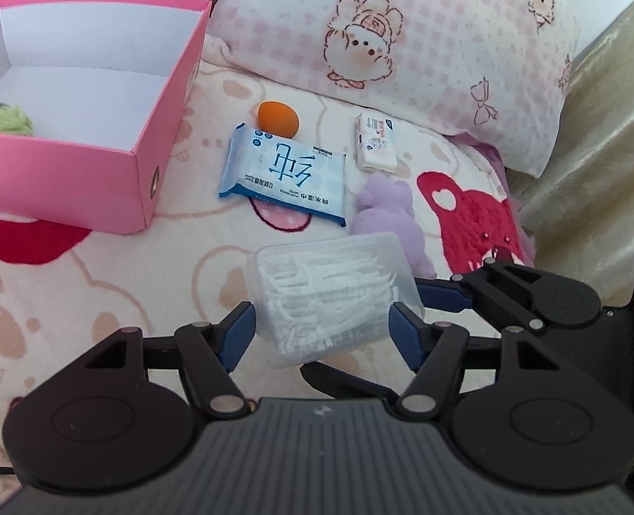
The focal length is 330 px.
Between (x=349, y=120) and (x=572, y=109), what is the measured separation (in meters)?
0.657

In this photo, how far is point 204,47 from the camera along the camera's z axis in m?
0.327

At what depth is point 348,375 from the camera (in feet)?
0.476

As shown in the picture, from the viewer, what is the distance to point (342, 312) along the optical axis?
0.158 meters

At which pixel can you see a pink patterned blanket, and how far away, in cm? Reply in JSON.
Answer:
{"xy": [99, 296], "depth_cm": 20.4}

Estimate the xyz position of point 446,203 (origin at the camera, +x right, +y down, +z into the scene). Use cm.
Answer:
(16.5, -6.8, 39.3)

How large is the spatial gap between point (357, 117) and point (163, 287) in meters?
0.304

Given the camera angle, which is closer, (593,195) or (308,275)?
(308,275)

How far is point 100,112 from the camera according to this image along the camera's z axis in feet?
0.845

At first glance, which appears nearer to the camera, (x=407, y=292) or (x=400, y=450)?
(x=400, y=450)

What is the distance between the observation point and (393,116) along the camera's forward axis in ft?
1.387

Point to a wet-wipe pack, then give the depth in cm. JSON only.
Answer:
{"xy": [282, 173], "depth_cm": 29.6}

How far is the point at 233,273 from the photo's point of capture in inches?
10.20

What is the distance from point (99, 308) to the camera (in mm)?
201

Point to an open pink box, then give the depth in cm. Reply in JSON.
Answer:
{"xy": [142, 108], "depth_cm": 28.0}

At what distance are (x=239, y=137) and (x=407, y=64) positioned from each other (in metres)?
0.256

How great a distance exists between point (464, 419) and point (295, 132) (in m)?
0.319

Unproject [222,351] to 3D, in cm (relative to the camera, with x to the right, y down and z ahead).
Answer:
(-3.2, 3.2, 10.6)

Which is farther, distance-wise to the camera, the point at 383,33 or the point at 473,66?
the point at 473,66

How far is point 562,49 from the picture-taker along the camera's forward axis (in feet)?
1.238
